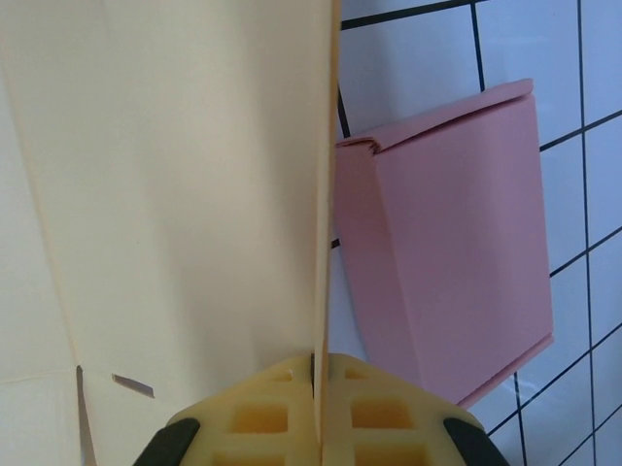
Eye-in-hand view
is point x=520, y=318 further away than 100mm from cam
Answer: Yes
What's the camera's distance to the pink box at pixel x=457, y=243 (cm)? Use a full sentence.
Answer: Looking through the camera, the pink box at pixel x=457, y=243 is about 18.0cm away.
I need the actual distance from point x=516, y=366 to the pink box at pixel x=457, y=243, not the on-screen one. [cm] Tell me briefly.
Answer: Straight-line distance, point x=516, y=366 to the pink box at pixel x=457, y=243: 9.5cm.
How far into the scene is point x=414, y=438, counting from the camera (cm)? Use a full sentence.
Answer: Looking through the camera, point x=414, y=438 is about 5.7cm away.
